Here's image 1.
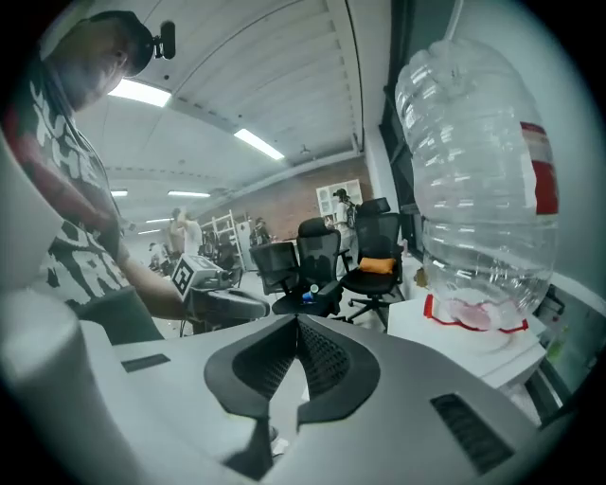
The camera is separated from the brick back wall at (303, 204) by 365 cm.
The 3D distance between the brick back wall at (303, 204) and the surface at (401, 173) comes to 236 cm.
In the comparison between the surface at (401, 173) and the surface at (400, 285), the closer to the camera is the surface at (400, 285).
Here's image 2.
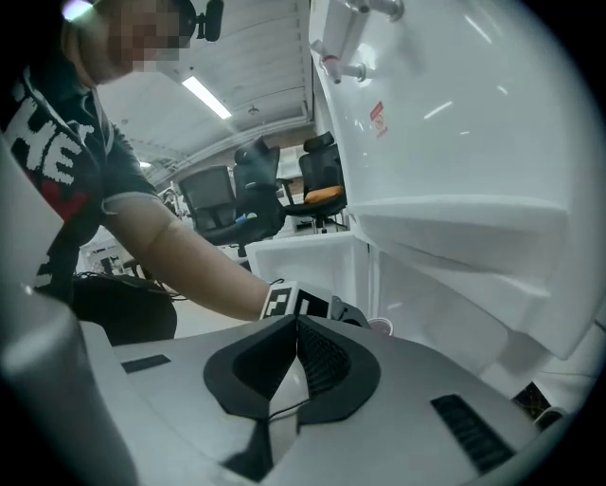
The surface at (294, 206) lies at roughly 110 cm from the camera.
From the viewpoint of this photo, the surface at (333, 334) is 7 cm away.
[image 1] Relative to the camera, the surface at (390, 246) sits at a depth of 131 cm.
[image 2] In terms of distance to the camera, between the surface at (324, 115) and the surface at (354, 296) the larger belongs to the surface at (324, 115).
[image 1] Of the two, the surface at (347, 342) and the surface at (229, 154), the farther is the surface at (229, 154).
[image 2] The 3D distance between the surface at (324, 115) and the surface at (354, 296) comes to 280 cm.
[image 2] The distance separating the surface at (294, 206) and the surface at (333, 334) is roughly 109 cm.
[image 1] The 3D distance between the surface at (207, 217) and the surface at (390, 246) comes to 570 cm.
